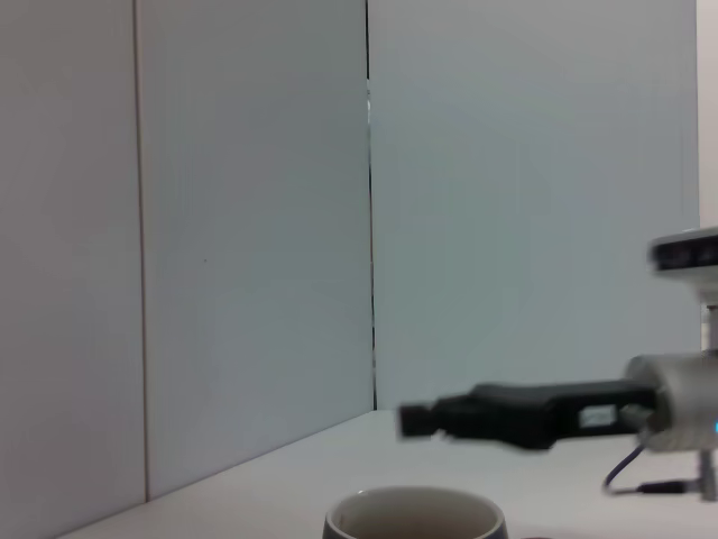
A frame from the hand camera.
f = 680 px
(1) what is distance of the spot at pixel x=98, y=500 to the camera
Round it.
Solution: About 56cm.
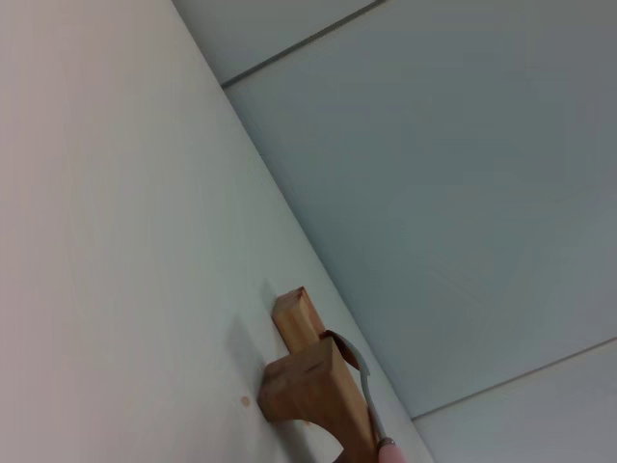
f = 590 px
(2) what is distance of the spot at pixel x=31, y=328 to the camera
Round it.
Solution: About 11cm.
